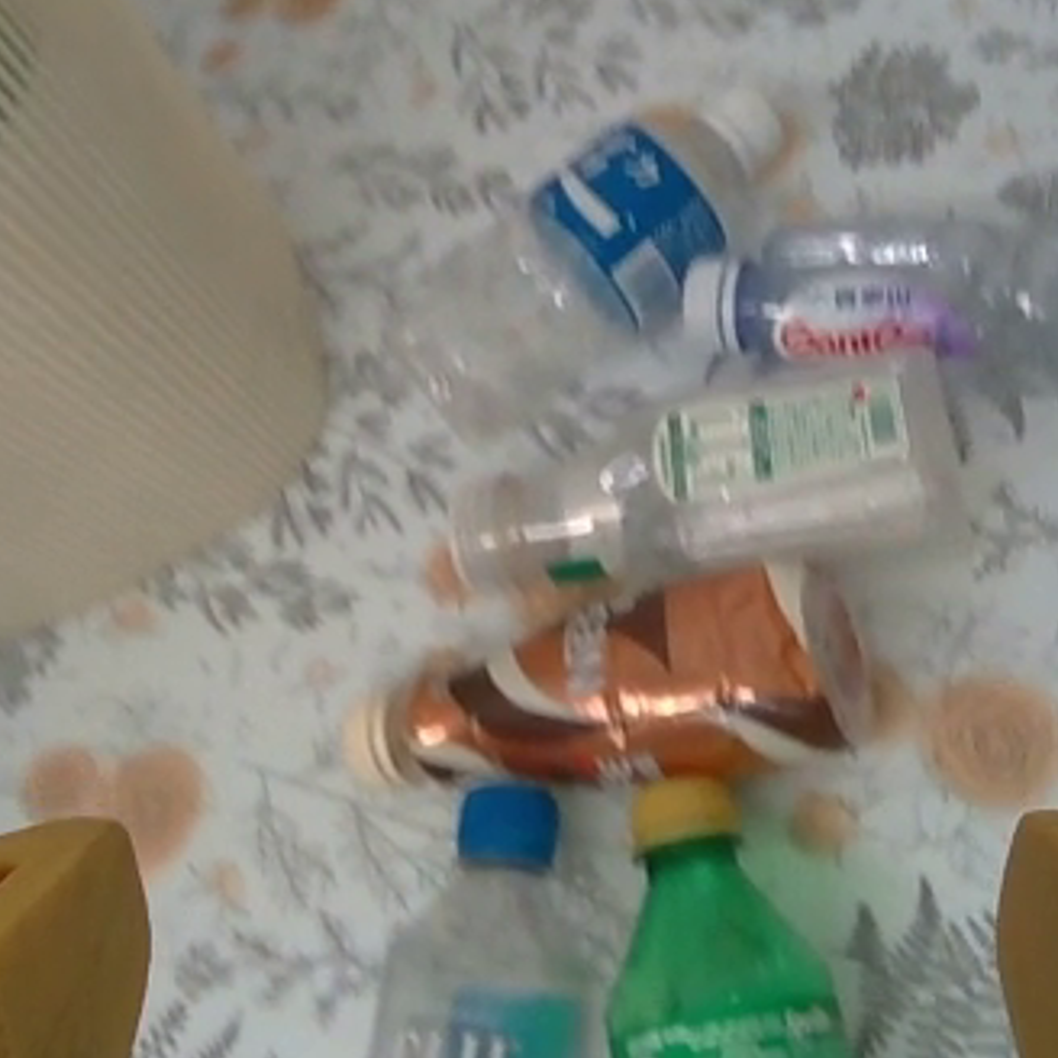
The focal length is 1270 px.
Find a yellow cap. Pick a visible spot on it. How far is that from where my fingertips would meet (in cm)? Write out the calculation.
Where the fingertips would meet: at (572, 879), depth ≈ 9.4 cm
Yellow cap: at (672, 808), depth ≈ 35.3 cm
Ahead = object depth − fingertip depth = 35.3 − 9.4 = 25.9 cm
Right of the fingertips ≈ 2.9 cm
Down from the fingertips ≈ 7.5 cm
Distance = √(ahead² + right² + down²) = √(25.9² + 2.9² + 7.5²) = 27.1 cm
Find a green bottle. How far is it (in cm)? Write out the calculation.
Position in the image: (724, 1017)
Edges: (607, 1013), (830, 976)
Apparent size = √((830 − 607)² + (1013 − 976)²) = 226 px
Physical size ≈ 5.8 cm
Depth = focal length × physical size ÷ apparent size = 1270 × 5.8 ÷ 226 = 32.6 cm
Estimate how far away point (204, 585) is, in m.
0.49
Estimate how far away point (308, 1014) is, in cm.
40.2
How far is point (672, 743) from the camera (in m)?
0.36
